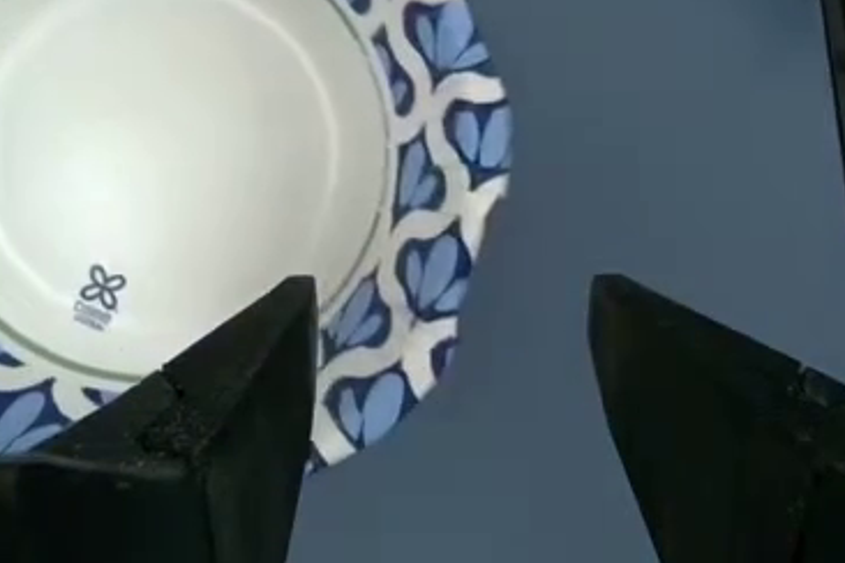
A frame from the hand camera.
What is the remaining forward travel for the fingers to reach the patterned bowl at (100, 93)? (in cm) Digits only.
13.4
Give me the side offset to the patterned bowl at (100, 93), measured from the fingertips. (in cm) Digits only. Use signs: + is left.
10.1
